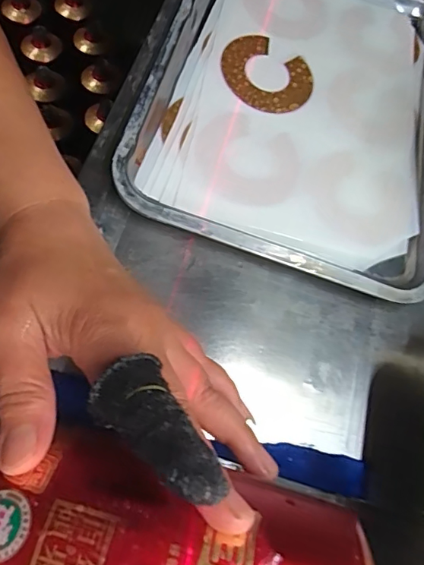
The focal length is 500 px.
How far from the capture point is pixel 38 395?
20.4 centimetres

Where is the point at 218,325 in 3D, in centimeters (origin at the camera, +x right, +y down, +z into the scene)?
(0.4, 2.8, 34.5)

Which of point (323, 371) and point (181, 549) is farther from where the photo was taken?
point (323, 371)

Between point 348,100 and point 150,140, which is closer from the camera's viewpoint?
point 150,140

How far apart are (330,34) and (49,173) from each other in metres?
0.329

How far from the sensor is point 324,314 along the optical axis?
365mm

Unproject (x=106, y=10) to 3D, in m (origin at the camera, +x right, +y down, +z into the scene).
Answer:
(-0.354, -0.915, 1.562)

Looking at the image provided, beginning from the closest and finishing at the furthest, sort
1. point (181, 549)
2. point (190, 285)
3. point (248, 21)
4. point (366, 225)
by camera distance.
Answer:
1. point (181, 549)
2. point (190, 285)
3. point (366, 225)
4. point (248, 21)

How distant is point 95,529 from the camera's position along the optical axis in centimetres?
18.6

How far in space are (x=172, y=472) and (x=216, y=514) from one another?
37 mm

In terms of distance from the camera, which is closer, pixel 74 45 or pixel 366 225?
pixel 366 225

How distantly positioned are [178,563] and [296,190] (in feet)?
0.887

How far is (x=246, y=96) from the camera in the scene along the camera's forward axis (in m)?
0.408

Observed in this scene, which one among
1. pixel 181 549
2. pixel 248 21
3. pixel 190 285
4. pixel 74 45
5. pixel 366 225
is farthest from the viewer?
pixel 74 45

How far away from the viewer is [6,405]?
20.3 centimetres

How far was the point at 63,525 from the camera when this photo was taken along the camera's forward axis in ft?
0.613

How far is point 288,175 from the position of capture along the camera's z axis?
0.383 m

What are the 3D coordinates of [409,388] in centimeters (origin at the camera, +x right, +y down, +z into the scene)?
(13.6, 7.1, 35.7)

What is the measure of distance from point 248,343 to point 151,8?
4.847ft

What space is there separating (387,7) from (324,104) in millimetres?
164

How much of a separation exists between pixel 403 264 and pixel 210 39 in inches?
9.91

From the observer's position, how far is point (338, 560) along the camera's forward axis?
0.191 m

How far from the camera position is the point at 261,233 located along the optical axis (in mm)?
357
